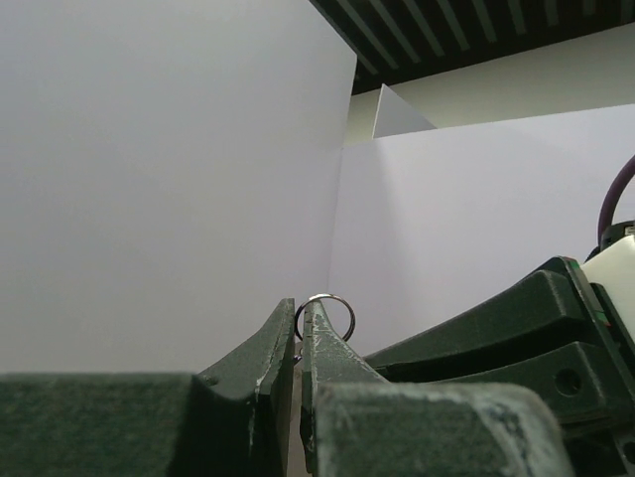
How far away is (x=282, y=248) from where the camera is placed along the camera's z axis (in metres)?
0.886

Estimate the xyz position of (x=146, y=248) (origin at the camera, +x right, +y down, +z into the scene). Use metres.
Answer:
(-0.290, 0.011, 0.632)

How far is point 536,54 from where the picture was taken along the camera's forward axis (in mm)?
2185

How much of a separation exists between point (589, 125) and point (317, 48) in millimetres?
650

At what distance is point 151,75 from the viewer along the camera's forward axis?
0.633 metres

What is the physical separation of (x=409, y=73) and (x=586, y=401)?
2.834m

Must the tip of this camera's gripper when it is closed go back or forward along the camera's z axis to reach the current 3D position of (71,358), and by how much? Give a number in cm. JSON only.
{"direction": "forward", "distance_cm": 39.5}

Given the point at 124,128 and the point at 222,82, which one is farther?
the point at 222,82

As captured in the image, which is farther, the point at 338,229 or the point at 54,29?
the point at 338,229

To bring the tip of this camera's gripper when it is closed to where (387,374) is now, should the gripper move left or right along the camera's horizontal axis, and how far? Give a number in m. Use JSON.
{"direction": "right", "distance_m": 0.035}

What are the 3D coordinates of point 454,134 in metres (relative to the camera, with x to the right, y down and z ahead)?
(0.308, -0.249, 0.894)

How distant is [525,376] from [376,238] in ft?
2.732

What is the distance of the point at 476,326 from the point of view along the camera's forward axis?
151 mm

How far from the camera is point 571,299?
0.134 meters

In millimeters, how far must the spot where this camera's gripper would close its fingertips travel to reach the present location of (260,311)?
703

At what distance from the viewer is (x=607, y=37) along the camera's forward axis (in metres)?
1.986

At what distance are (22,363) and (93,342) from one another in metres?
0.087

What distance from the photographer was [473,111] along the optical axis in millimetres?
2331

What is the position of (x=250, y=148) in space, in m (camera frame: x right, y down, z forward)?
(-0.151, -0.196, 0.813)

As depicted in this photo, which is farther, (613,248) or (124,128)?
(124,128)

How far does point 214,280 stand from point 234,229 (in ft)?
0.365

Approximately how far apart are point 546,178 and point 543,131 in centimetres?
10.2

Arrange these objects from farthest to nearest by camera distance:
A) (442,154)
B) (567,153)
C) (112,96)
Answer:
(442,154)
(567,153)
(112,96)

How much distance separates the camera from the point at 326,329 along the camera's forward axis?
0.108m

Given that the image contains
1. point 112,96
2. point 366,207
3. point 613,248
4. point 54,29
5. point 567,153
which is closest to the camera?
point 613,248

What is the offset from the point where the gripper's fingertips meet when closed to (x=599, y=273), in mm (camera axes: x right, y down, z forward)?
(116, -12, 0)

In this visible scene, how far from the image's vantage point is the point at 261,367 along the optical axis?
0.081 meters
